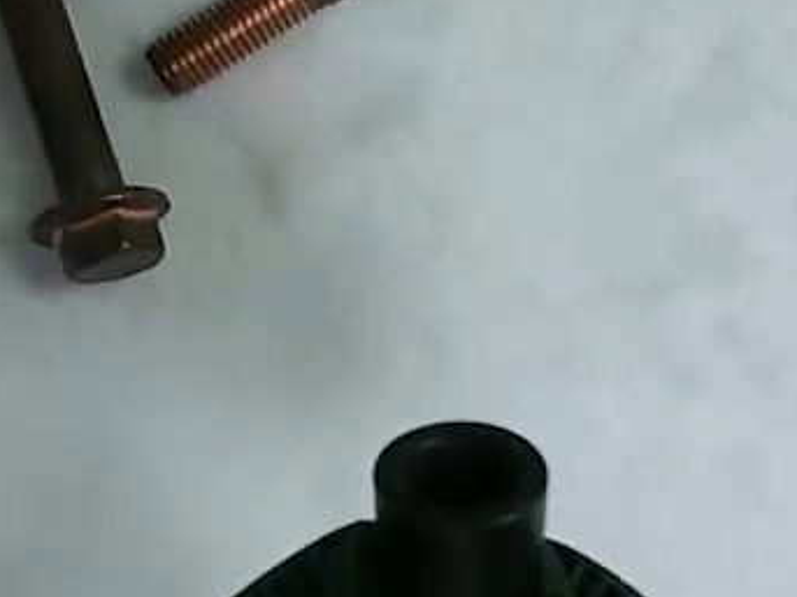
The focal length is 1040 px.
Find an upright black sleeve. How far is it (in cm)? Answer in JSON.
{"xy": [461, 523], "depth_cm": 11.3}
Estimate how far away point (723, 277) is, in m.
0.189
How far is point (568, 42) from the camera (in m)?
0.184
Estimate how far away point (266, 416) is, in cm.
17.4
